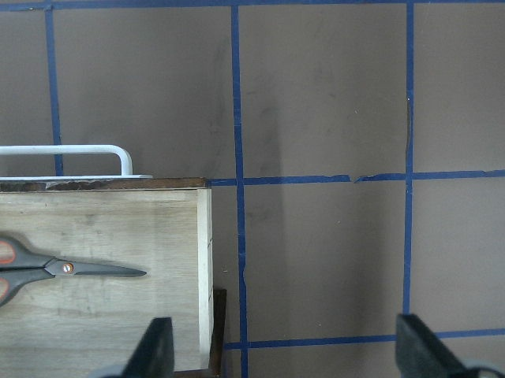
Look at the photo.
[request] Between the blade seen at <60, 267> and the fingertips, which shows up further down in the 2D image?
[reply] The fingertips.
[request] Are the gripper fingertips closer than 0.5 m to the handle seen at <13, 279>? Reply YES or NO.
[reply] YES.
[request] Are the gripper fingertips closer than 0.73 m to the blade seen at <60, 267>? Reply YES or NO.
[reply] YES.
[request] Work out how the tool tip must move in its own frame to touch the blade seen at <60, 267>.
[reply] Left: 0.216 m / down: 0.044 m / forward: 0.220 m.
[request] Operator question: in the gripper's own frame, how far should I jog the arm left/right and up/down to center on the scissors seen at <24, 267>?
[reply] Left: 0.253 m / down: 0.044 m.
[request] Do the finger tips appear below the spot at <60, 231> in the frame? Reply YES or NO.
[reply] YES.
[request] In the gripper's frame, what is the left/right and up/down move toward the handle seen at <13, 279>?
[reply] Left: 0.263 m / down: 0.056 m.
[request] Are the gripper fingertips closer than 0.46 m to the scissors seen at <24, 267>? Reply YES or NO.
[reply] YES.
